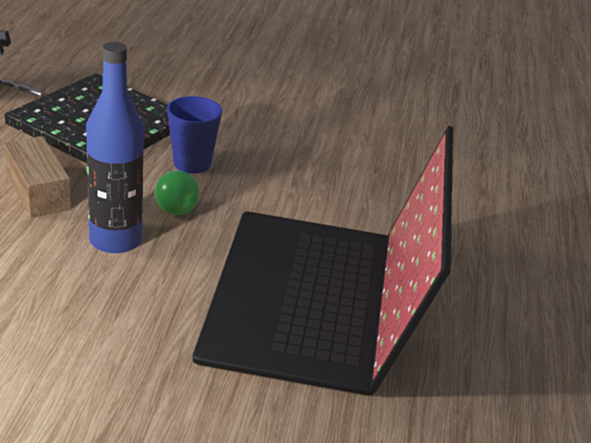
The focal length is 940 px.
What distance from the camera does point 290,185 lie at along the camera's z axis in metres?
1.535

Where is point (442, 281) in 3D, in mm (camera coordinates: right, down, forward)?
(163, 66, 1045)

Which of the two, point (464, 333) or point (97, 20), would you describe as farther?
point (97, 20)

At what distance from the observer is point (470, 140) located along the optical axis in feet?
5.658

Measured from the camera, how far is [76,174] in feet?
4.907

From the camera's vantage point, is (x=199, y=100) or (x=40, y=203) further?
(x=199, y=100)

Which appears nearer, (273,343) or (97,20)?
(273,343)

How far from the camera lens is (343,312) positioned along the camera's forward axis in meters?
1.266

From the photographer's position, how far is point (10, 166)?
143.6cm

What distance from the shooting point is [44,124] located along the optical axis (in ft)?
5.166

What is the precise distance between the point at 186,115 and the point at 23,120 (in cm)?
27.9

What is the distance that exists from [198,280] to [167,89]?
569mm

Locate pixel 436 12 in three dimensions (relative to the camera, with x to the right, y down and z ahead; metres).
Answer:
(0.333, -0.494, 2.226)

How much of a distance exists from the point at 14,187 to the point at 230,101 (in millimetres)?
470

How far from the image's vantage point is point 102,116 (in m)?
1.231

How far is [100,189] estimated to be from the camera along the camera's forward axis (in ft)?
4.207

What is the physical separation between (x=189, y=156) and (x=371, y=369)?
512mm
